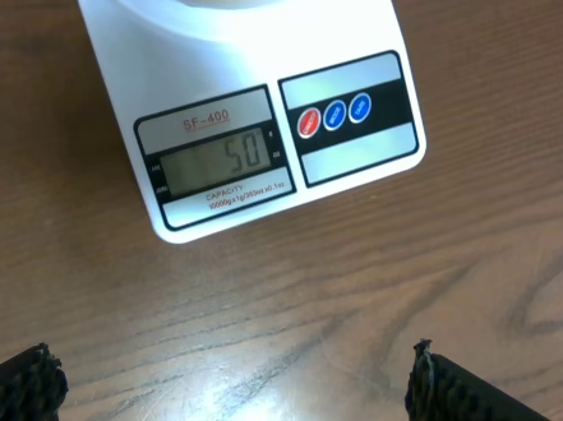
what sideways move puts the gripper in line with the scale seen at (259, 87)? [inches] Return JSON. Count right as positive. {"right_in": 0.4}
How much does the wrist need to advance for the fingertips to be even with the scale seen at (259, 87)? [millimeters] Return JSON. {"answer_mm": 141}
